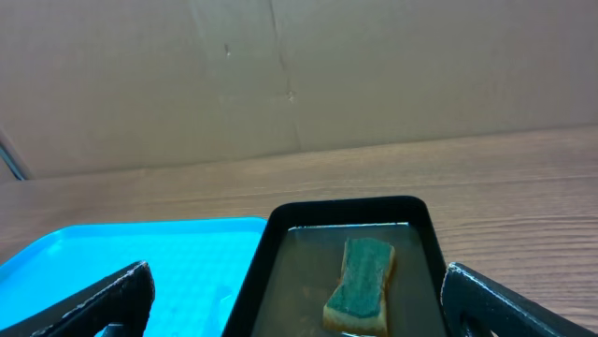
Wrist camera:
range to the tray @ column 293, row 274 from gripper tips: 25.5 centimeters
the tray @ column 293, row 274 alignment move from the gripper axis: 0.4 centimeters left, 17.6 centimeters down
